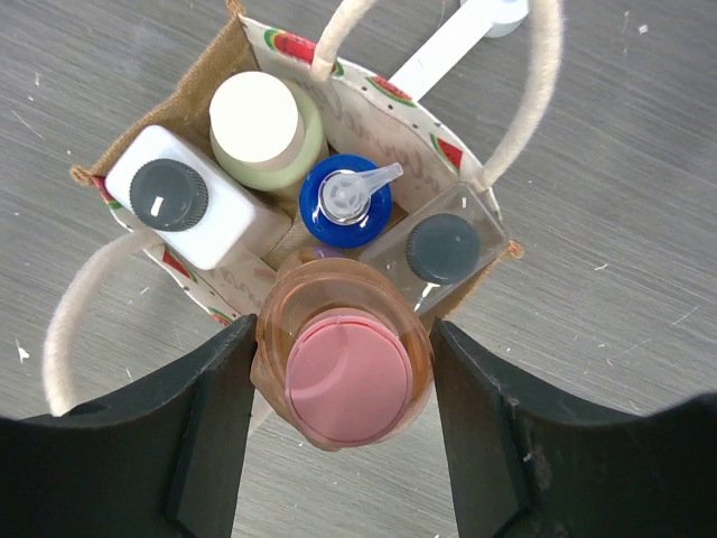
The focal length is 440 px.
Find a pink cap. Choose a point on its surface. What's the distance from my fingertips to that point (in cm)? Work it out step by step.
Where the fingertips would meet: pixel (346, 327), depth ≈ 14.9 cm
Pink cap: pixel (350, 374), depth ≈ 11.7 cm
Forward = object depth - fingertip depth = 11.7 - 14.9 = -3.2 cm
Right of the fingertips ≈ 0.2 cm
Down from the fingertips ≈ 0.9 cm
Distance = sqrt(forward^2 + right^2 + down^2) = sqrt((-3.2)^2 + 0.2^2 + 0.9^2) = 3.3 cm
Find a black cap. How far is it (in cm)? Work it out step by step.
Position in the image: (168, 191)
Edge pixels: (130, 195), (207, 195)
Apparent size = 207 - 130 = 77 px
Actual size ≈ 3.6 cm
Distance = focal length * actual size / apparent size = 440 * 3.6 / 77 = 20.6 cm
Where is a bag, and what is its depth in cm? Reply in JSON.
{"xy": [374, 122], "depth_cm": 27.8}
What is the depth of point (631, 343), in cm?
40.5
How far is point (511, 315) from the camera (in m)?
0.402
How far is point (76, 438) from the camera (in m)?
0.052
